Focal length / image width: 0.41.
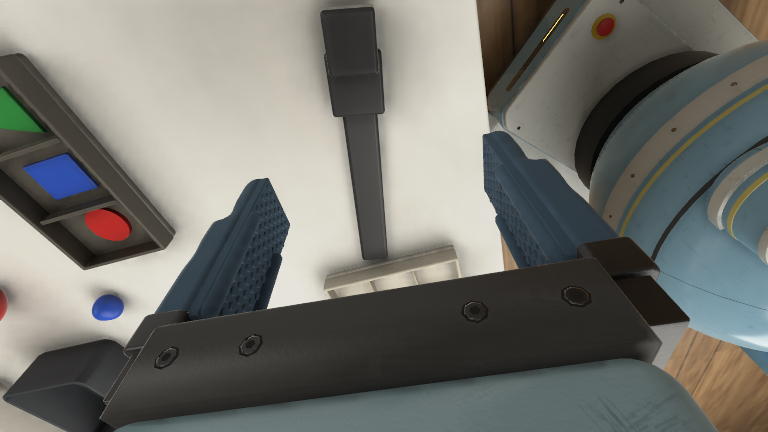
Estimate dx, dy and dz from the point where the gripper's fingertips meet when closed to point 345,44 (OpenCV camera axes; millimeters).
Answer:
(-16, -69, 10)

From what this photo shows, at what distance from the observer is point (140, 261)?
267mm

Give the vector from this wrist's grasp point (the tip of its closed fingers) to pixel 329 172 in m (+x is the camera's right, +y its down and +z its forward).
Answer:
(-0.034, -0.014, 0.071)

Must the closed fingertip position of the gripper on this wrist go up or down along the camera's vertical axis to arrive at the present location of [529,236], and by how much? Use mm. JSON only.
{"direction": "down", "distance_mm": 22}

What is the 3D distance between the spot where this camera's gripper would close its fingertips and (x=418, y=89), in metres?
0.07

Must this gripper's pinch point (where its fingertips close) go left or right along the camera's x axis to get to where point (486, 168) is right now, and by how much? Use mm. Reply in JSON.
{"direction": "right", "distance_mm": 47}

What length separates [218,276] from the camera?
10.0cm

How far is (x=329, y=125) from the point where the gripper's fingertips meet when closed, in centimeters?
7.3

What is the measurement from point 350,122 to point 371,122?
13mm

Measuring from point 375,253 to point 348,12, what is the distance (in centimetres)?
16.5

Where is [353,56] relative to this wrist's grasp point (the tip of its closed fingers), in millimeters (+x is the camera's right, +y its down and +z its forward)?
(-13, -64, 13)

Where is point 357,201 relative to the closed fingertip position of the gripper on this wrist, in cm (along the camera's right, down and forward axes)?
(-1.6, 0.5, 8.0)

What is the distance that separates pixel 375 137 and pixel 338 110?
0.03 meters

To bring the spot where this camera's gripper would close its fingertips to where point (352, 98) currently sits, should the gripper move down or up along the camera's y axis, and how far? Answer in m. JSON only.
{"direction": "up", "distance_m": 0.050}

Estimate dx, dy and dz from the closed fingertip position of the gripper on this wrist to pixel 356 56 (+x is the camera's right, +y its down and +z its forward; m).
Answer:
(-0.011, -0.065, 0.013)

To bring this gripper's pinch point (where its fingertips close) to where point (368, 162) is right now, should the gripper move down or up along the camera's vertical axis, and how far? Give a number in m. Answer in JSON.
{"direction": "up", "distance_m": 0.019}

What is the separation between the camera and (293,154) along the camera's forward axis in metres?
0.22

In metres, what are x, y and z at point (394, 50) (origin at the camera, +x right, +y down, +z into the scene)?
(0.006, -0.090, 0.181)

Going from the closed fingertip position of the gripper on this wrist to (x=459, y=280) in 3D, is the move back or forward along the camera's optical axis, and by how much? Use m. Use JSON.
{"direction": "back", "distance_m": 0.086}

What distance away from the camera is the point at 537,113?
0.79 m
